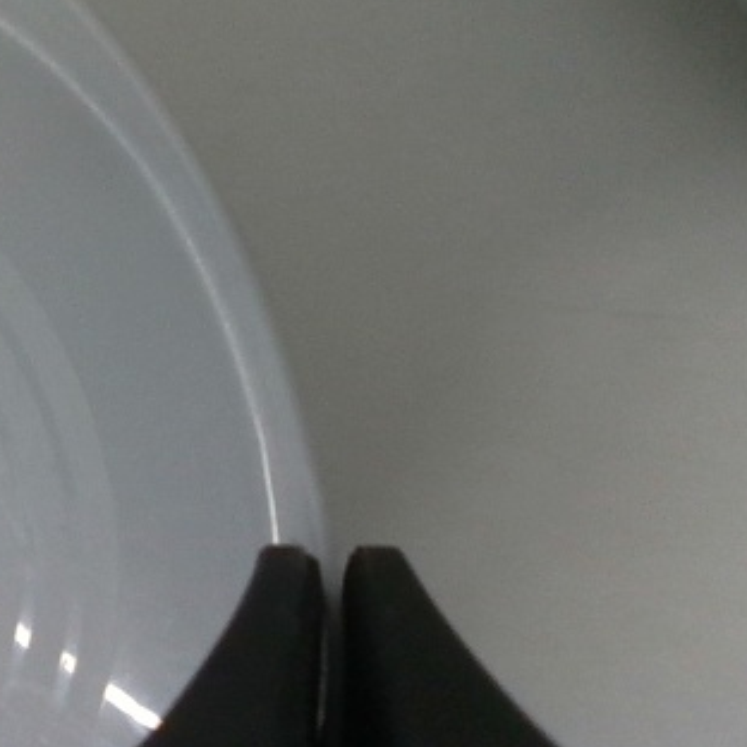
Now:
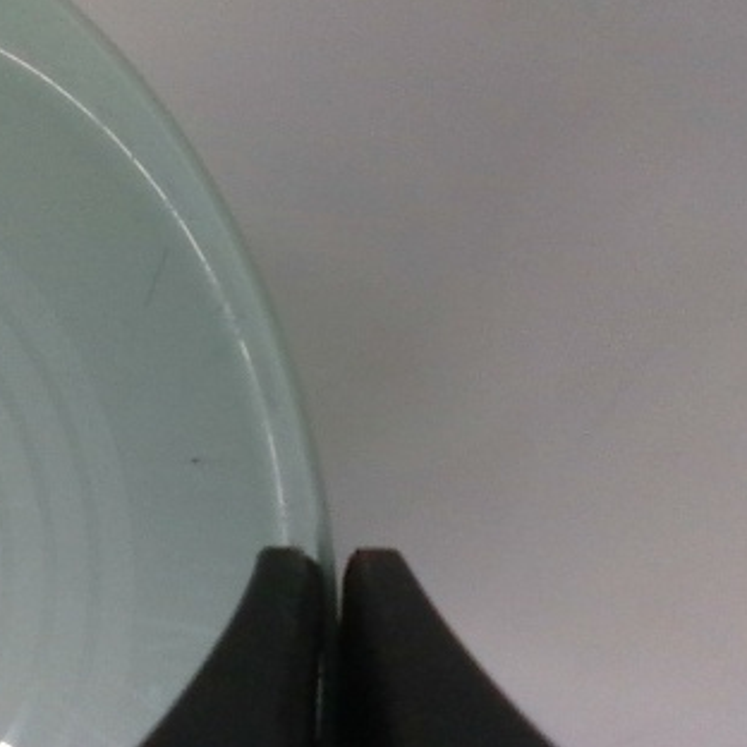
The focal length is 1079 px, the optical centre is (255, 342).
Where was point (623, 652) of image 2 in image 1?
out of view
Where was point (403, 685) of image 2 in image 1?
on the gripper
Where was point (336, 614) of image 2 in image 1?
on the gripper
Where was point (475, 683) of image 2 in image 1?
on the gripper
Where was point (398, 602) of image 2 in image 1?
on the gripper
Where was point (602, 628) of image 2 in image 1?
out of view
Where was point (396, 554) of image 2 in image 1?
on the gripper
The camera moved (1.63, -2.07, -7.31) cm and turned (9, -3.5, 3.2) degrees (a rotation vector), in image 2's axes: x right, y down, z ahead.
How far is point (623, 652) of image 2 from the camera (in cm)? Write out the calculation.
In image 1: out of view, so can't triangulate
Depth ≈ 22.6 cm
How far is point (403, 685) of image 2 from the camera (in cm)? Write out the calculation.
In image 1: it moves with the camera, so can't triangulate
Depth ≈ 8.7 cm
